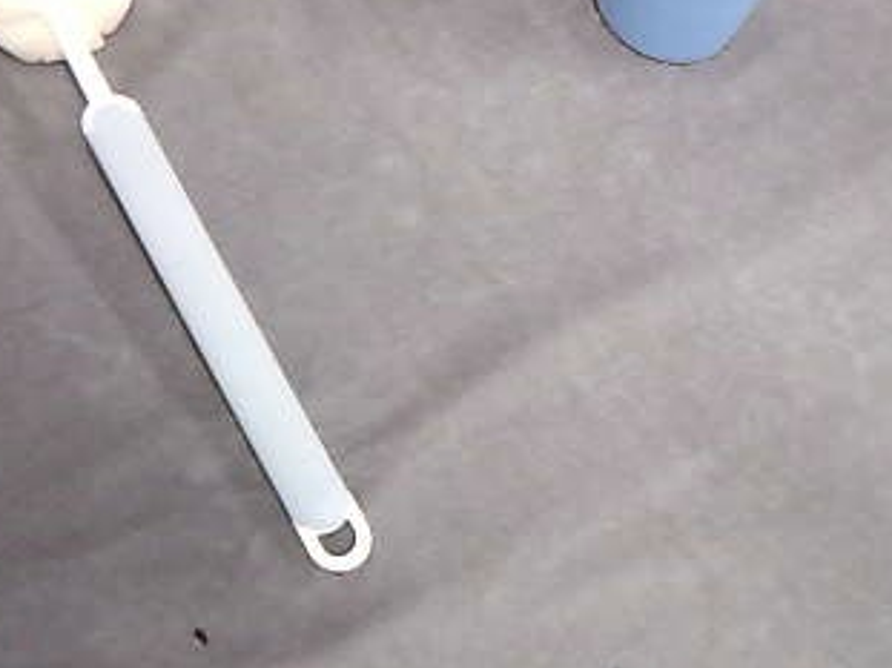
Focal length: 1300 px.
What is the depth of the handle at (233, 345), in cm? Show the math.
Actual size ~ 16.8 cm
Edges: (99, 95), (353, 567)
Apparent size = sqrt((353 - 99)**2 + (567 - 95)**2) = 536 px
Depth = focal length * actual size / apparent size = 1300 * 16.8 / 536 = 40.7 cm
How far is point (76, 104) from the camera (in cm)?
43.5
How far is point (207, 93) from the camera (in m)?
0.447
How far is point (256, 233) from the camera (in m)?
0.429
